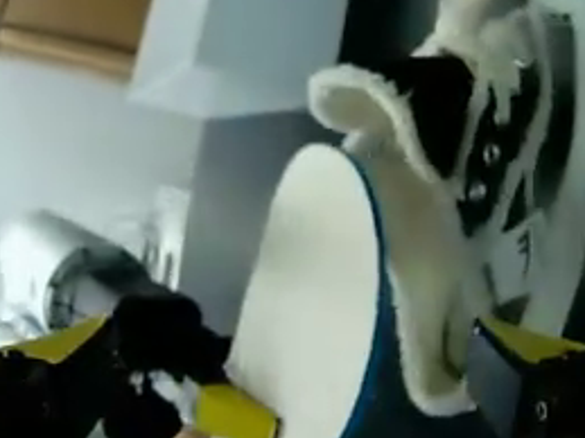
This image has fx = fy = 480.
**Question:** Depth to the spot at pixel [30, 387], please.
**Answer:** 73 mm

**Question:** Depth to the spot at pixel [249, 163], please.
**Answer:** 597 mm

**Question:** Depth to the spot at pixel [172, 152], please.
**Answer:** 1591 mm

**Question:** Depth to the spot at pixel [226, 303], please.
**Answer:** 600 mm

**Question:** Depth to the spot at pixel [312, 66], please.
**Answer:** 435 mm

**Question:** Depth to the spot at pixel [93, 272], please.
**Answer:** 330 mm

